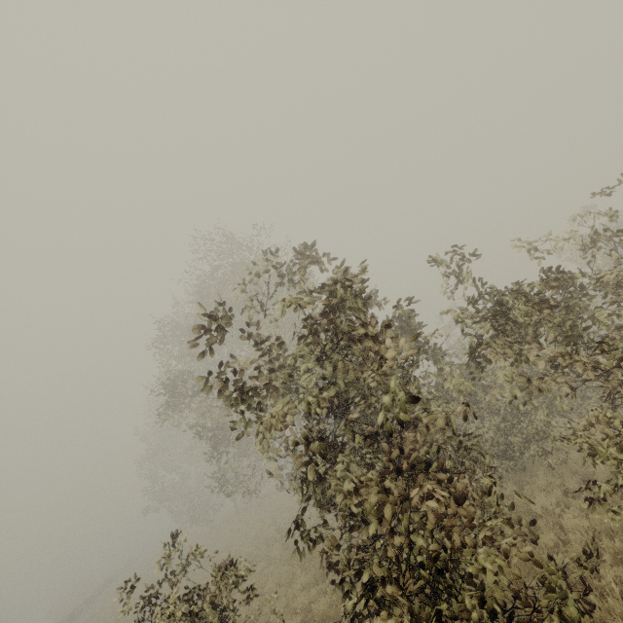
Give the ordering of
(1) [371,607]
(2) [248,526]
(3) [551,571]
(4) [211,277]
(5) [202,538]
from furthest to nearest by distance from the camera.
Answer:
(5) [202,538] → (2) [248,526] → (4) [211,277] → (1) [371,607] → (3) [551,571]

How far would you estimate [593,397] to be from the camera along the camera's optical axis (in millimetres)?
9742

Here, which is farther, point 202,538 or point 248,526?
point 202,538

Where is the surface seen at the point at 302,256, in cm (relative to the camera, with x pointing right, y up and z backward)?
(-19, 115, -652)

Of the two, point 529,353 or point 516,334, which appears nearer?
point 529,353

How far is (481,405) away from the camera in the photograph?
10070mm

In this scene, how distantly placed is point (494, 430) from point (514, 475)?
7.46 feet

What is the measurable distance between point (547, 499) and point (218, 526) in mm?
33199

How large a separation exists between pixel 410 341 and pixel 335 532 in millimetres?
13438

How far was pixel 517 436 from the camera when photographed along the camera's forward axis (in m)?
9.29

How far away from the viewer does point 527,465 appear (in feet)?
32.3

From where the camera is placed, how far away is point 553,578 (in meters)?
3.43

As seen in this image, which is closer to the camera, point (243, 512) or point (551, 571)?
point (551, 571)

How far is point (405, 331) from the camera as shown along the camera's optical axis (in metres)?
8.14

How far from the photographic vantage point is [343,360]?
439 centimetres

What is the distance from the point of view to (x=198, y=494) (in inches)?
1254

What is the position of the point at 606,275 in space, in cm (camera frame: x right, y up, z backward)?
(482, 58, -509)

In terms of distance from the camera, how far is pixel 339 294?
387 centimetres

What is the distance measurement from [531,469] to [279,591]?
9741mm

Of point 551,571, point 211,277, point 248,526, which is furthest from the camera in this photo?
point 248,526

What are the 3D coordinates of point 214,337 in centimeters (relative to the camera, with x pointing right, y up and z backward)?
(-130, -35, -418)

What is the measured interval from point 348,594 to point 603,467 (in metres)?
8.05

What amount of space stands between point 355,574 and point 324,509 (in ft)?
2.94
